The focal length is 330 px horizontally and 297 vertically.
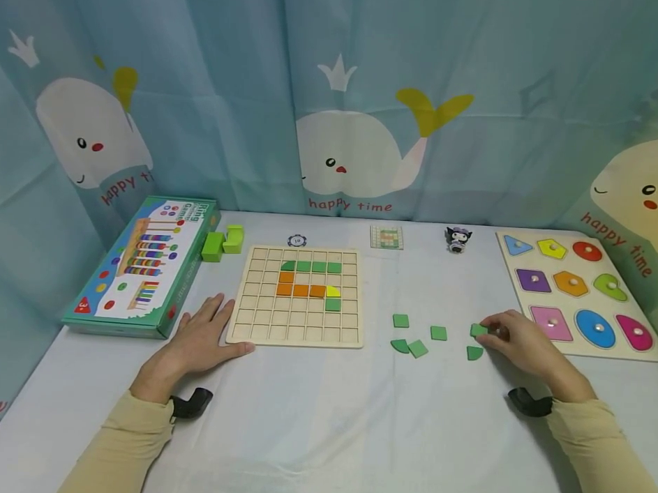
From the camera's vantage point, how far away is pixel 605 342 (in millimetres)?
550

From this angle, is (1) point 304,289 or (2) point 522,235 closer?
(1) point 304,289

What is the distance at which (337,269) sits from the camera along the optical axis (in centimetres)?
64.5

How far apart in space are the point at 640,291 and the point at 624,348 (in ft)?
0.531

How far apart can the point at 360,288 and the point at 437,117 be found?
35.0cm

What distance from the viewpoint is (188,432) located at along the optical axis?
0.451m

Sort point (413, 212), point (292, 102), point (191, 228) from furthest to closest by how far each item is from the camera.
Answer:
point (413, 212)
point (191, 228)
point (292, 102)

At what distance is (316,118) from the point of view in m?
0.522

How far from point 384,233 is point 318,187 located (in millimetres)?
184

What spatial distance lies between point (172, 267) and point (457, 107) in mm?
553

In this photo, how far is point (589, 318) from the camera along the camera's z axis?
23.03 inches

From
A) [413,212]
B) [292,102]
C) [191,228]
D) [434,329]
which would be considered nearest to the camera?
[292,102]

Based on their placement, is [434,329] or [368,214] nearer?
[434,329]

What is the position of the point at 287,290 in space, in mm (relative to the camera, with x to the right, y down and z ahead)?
(-76, 89, 603)

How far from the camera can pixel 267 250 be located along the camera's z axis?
26.27 inches

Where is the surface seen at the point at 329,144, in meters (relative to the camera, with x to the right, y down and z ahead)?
(0.001, -0.195, 0.568)

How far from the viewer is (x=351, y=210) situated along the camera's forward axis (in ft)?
2.368

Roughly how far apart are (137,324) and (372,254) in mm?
429

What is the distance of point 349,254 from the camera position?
26.45 inches

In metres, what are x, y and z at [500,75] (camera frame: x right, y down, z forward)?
(0.251, -0.279, 0.479)

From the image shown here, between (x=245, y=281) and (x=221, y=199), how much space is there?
218 millimetres

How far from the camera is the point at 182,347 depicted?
445 millimetres

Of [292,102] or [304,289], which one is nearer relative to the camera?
[292,102]
